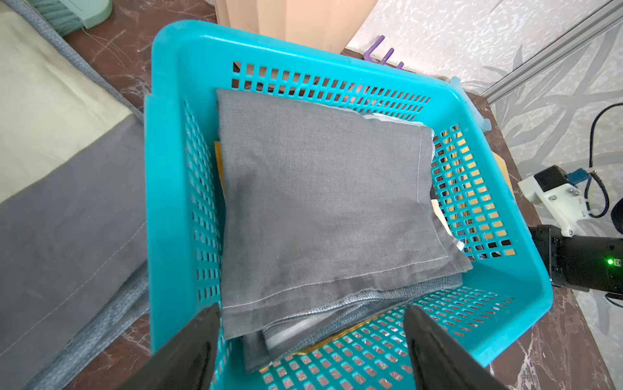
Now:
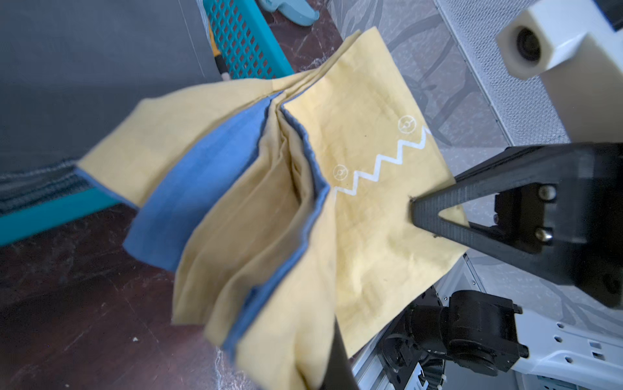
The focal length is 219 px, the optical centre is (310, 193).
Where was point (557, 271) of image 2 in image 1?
moved
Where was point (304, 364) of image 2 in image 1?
moved
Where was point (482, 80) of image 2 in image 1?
out of view
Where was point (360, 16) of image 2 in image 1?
[530, 126]
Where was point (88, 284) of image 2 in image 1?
out of view
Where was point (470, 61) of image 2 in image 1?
out of view
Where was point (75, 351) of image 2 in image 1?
out of view
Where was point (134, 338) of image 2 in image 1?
out of view
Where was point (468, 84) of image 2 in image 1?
out of view
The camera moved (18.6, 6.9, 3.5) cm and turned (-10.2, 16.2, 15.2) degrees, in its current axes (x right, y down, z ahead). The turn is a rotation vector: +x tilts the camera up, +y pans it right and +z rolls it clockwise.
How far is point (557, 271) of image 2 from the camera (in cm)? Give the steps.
Same point in image 1: it moved, so can't triangulate
Estimated depth: about 11.7 cm
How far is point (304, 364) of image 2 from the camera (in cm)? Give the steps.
Same point in image 1: it moved, so can't triangulate
Estimated depth: about 6.2 cm
